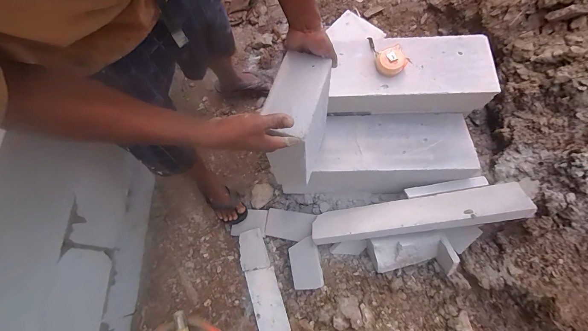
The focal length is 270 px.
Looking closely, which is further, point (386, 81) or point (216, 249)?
point (216, 249)

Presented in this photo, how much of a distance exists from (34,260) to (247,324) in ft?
2.142

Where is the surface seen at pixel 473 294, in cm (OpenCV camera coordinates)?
(61.7, 44.5, 94.1)

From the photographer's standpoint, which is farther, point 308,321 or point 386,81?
point 308,321

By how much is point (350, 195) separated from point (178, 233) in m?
0.678

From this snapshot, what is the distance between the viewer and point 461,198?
0.831m

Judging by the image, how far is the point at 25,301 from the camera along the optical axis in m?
0.533

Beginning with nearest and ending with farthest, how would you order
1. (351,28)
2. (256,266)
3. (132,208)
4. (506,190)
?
1. (506,190)
2. (132,208)
3. (256,266)
4. (351,28)

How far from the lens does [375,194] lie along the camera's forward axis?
101.3cm

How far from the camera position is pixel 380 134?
2.885 feet

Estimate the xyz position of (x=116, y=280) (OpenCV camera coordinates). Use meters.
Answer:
(-0.532, 0.345, 0.820)

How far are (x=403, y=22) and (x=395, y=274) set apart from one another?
1168 millimetres

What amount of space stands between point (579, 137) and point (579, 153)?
111 mm

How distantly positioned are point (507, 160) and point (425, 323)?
601 mm

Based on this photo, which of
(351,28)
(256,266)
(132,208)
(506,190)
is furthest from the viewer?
(351,28)

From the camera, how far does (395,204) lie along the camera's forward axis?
0.887 m

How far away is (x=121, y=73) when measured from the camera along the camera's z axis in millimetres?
488

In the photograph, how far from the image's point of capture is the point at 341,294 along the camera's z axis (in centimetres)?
92.9

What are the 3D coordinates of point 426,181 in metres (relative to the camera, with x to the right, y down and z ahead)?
(0.455, 0.055, 0.941)

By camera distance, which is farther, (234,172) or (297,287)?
(234,172)

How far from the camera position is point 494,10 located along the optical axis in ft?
3.203

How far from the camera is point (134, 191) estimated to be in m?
0.921

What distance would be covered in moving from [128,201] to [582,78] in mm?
1383
